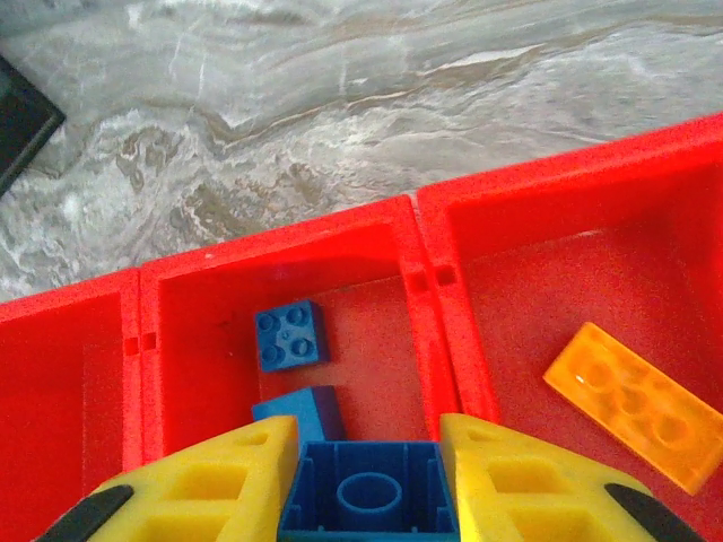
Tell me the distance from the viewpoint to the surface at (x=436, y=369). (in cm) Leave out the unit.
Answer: 14.7
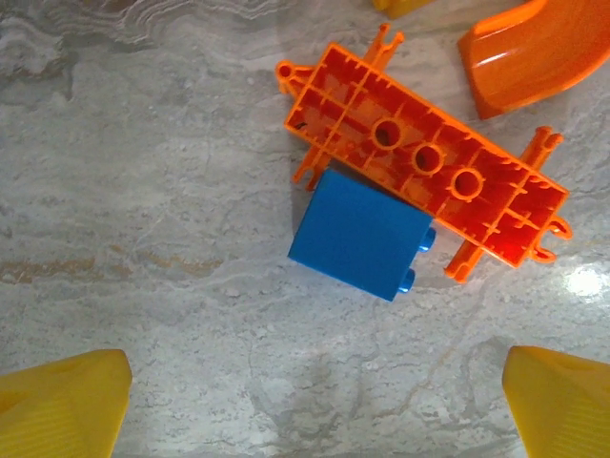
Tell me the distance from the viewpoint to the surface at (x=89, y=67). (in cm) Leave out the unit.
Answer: 14.6
